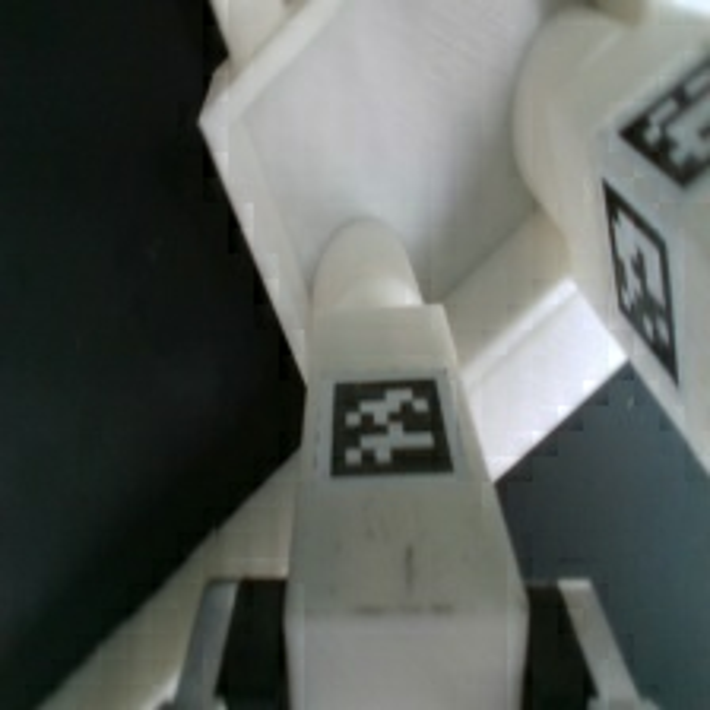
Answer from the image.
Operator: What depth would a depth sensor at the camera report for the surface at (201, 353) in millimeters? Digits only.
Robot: 153
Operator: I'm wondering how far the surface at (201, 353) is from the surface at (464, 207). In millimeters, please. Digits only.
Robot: 84
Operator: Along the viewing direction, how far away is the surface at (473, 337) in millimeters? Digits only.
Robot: 142
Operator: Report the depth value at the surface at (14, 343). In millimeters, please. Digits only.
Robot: 144
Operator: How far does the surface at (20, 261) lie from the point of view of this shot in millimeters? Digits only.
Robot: 139
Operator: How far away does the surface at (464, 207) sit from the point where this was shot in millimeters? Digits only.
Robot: 152
